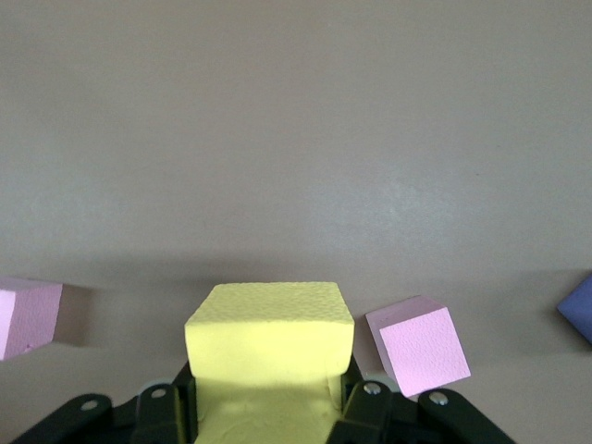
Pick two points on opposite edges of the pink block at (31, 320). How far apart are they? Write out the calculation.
True span ≈ 6.4 cm
Edges: (31, 280), (31, 349)
Apparent span = 349 - 280 = 69 px
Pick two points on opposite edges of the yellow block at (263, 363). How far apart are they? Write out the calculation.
True span ≈ 5.5 cm
Edges: (190, 363), (348, 363)
Apparent span = 348 - 190 = 158 px
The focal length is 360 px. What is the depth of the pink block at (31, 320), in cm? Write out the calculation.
Depth = focal length · true span / apparent span = 360 · 6.4 / 69 = 33.4 cm
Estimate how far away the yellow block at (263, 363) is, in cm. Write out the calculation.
Depth = focal length · true span / apparent span = 360 · 5.5 / 158 = 12.5 cm
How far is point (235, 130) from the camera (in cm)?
36.9
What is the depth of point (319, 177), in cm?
36.5
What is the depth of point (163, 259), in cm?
36.5
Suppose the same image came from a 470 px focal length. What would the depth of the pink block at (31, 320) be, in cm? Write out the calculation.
Depth = focal length · true span / apparent span = 470 · 6.4 / 69 = 43.6 cm
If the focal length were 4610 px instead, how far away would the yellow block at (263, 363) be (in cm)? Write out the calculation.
Depth = focal length · true span / apparent span = 4610 · 5.5 / 158 = 160.5 cm
